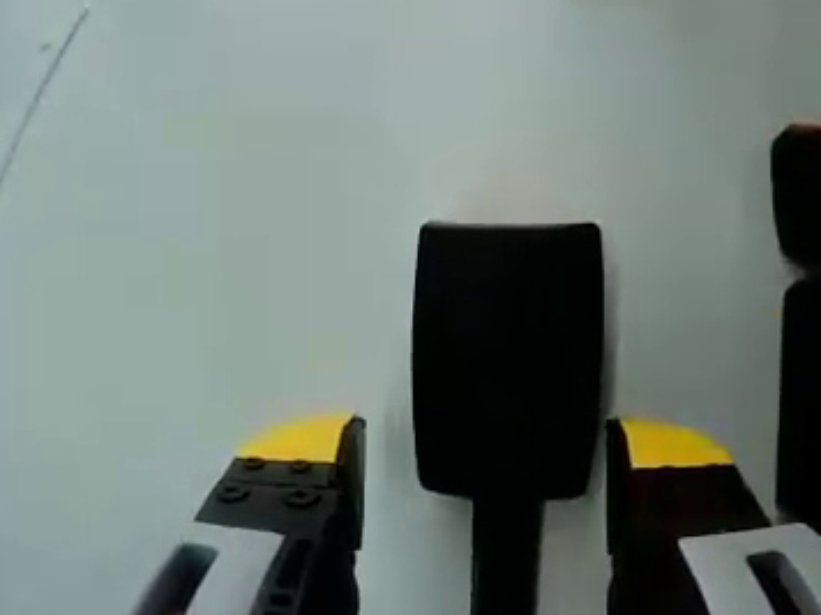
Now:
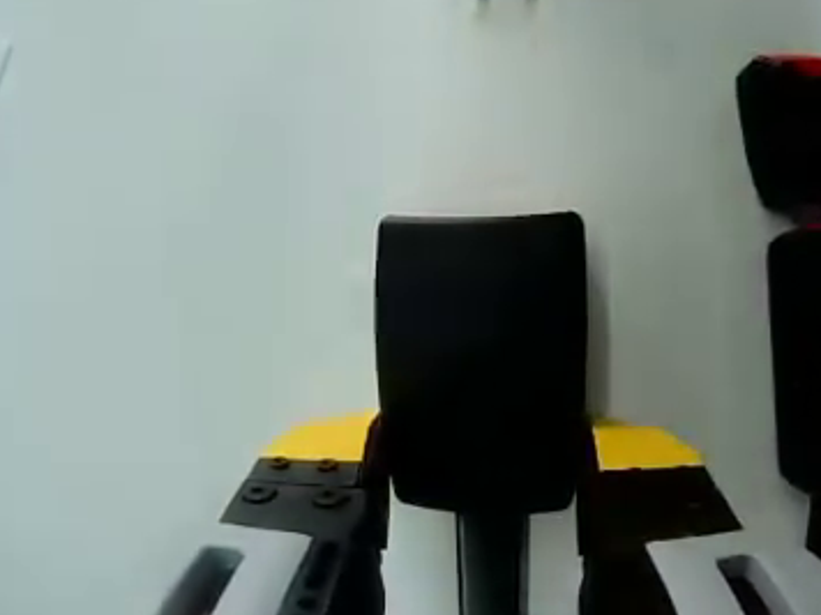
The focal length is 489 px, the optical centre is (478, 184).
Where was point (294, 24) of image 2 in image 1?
[359, 29]
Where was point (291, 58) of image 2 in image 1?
[354, 60]
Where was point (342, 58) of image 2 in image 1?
[404, 67]
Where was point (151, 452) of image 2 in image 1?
[146, 420]
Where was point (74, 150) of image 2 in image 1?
[118, 115]
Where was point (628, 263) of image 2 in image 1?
[656, 288]
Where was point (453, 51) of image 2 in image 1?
[510, 75]
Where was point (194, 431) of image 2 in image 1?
[198, 405]
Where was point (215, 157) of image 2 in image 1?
[265, 141]
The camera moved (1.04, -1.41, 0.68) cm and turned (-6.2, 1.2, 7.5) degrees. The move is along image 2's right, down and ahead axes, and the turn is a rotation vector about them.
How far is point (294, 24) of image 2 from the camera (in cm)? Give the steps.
Match in image 1: (359, 29)
Lens distortion: too large to triangulate
Depth by eye ≈ 17.8 cm
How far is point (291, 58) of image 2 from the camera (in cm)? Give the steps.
Match in image 1: (354, 60)
Lens distortion: too large to triangulate
Depth by eye ≈ 17.3 cm
